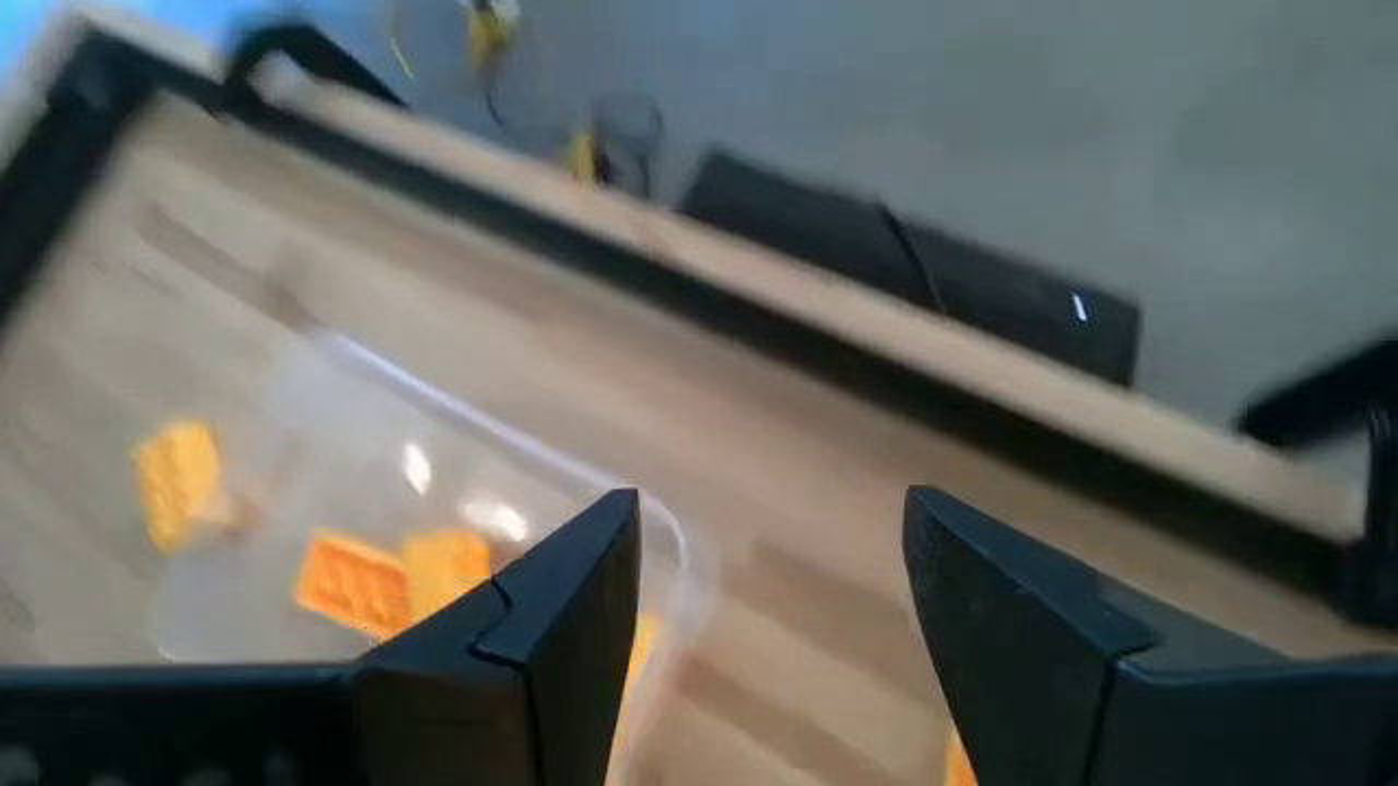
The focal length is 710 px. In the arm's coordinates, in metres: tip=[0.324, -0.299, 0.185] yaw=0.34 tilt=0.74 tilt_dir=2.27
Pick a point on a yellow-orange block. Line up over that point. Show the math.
Yellow-orange block: pixel (352, 581)
Spot straight below the gripper: (882, 586)
Gap right in the picture ~ -0.231 m
Gap up in the picture ~ 0.003 m
Picture right, in the arm's axes = (cos(yaw), sin(yaw)) = (cos(0.34), sin(0.34)) = (0.943, 0.333)
Picture up, in the arm's axes = (-sin(yaw), cos(yaw)) = (-0.333, 0.943)
Move = gap right * picture right + gap up * picture up = -0.231 * (0.943, 0.333) + 0.003 * (-0.333, 0.943) = (-0.219, -0.074) m
Target = tip + move = (0.324, -0.299) + (-0.219, -0.074) = (0.105, -0.373) m
Length of the move = sqrt((-0.219)**2 + (-0.074)**2) = 0.231 m
Lined up to begin with (within 0.02 m)? 0.231 >= 0.02, so no
